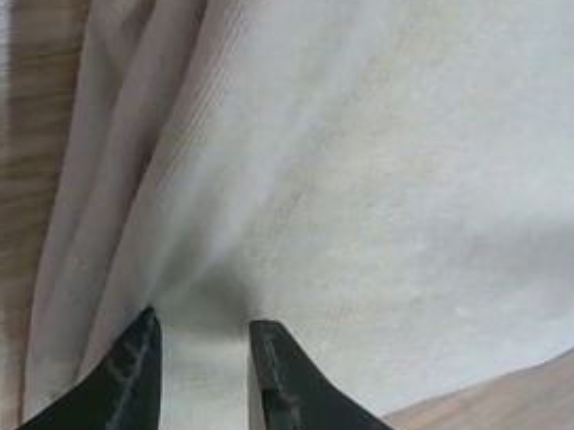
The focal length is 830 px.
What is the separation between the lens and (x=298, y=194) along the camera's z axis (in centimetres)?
14.6

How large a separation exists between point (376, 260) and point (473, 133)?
0.107 feet

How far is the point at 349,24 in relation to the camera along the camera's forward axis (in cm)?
13.5

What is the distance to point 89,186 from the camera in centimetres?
12.7

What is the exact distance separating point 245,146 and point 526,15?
6.9 cm

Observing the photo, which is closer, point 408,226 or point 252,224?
point 252,224

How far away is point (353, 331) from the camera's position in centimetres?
17.7

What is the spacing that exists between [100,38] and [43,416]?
0.178ft

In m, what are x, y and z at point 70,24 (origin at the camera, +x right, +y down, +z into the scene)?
(-0.031, -0.027, 0.115)

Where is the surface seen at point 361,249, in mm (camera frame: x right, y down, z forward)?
(14, 7, 165)

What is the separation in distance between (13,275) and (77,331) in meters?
0.014

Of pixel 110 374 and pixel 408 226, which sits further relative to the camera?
pixel 408 226

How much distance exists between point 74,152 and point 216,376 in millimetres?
56

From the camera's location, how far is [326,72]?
0.447 ft

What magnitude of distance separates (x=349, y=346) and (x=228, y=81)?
79 mm

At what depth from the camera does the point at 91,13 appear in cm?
11.6

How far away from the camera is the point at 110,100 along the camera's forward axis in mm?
123

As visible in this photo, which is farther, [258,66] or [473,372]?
[473,372]

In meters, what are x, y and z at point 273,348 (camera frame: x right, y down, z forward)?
(-0.002, 0.020, 0.124)

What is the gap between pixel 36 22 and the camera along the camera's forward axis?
0.366ft

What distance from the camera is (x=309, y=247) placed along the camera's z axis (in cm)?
15.5

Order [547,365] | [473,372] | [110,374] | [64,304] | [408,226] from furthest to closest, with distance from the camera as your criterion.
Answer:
[547,365] → [473,372] → [408,226] → [64,304] → [110,374]

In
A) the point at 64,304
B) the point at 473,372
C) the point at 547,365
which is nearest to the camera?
the point at 64,304
